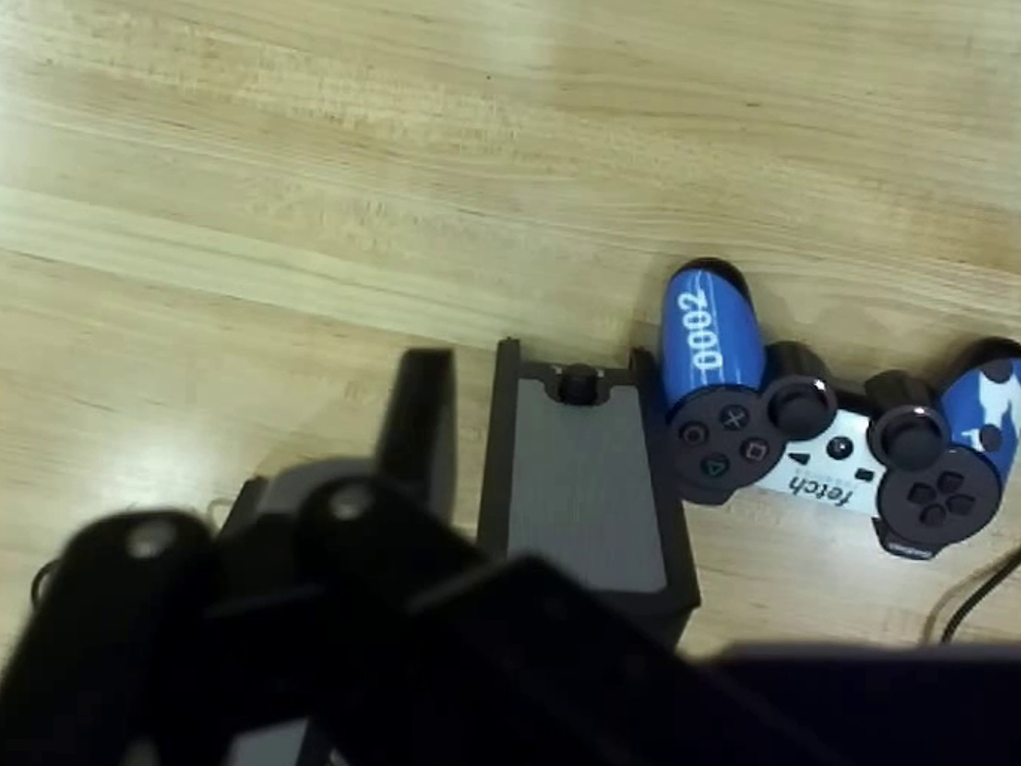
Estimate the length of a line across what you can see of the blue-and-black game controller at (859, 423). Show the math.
Actual span ≈ 14.3 cm
Edge pixels: (660, 368), (1011, 465)
Span in pixels = √((1011 - 660)² + (465 - 368)²) = 364 px
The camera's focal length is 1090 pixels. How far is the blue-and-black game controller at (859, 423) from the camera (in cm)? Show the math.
Distance = focal length × actual span / span in pixels = 1090 × 14.3 / 364 = 42.8 cm
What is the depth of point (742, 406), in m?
0.42
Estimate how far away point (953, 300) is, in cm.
45.8
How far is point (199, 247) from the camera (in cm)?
45.5
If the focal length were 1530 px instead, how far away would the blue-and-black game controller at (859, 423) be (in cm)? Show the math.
Distance = focal length × actual span / span in pixels = 1530 × 14.3 / 364 = 60.1 cm
